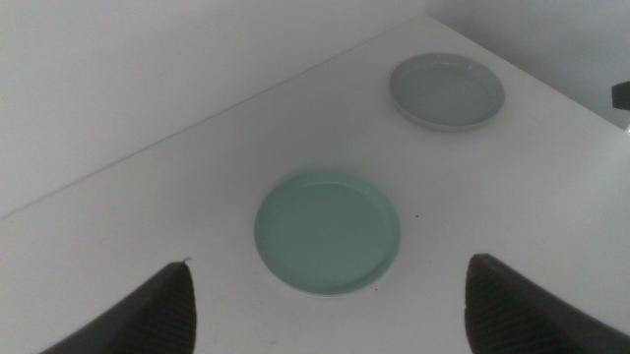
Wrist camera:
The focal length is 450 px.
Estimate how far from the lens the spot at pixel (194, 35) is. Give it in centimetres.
It's 61.7 cm away.
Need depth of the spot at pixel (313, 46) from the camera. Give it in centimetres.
Approximately 77.5 cm.
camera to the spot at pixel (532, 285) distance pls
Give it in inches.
It's 3.9 in away.
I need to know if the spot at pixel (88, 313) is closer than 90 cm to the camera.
Yes.
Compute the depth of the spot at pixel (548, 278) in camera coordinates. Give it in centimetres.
Roughly 53.8 cm from the viewpoint.
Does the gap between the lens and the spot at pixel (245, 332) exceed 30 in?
No.
